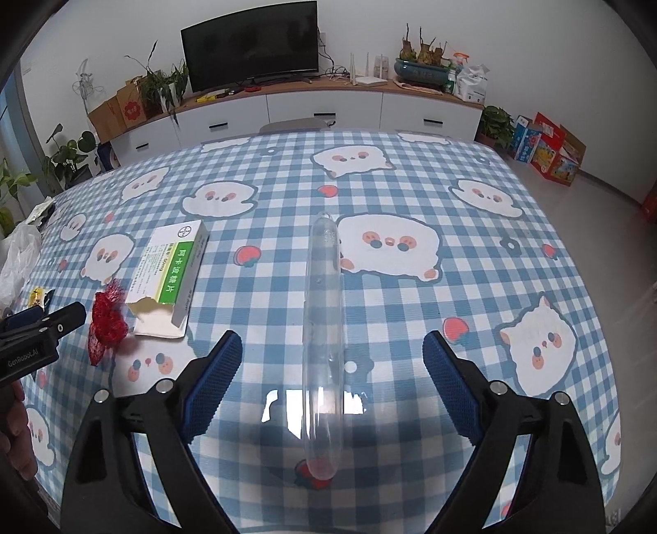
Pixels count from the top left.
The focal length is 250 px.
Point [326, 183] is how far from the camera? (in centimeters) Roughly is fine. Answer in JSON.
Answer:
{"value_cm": 28}
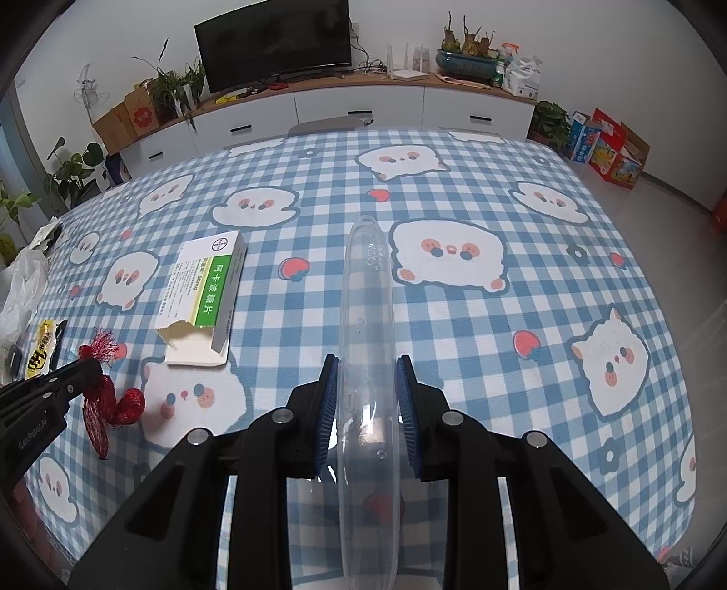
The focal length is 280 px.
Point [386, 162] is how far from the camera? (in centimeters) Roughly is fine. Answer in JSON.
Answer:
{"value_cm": 31}
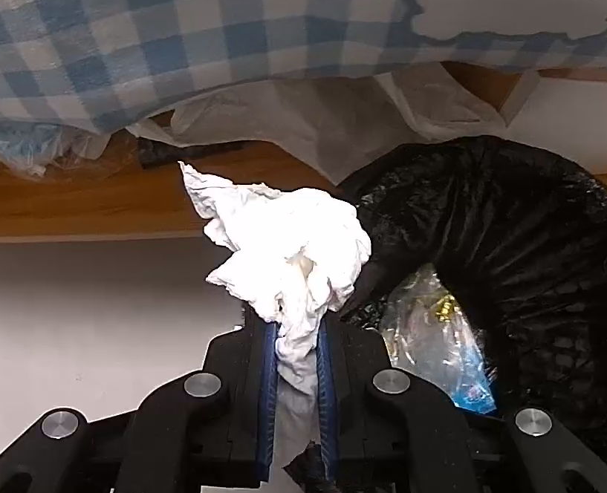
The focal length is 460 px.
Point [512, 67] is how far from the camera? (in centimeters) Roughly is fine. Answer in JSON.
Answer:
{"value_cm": 18}
